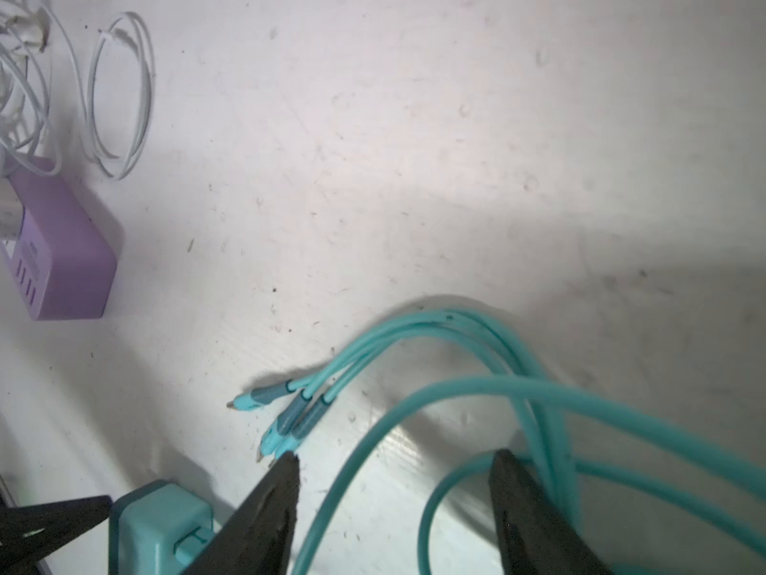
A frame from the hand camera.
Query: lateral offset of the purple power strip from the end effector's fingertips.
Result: left by 19.7 cm
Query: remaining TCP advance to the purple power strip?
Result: 11.7 cm
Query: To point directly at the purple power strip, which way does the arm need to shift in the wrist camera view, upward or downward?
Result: up
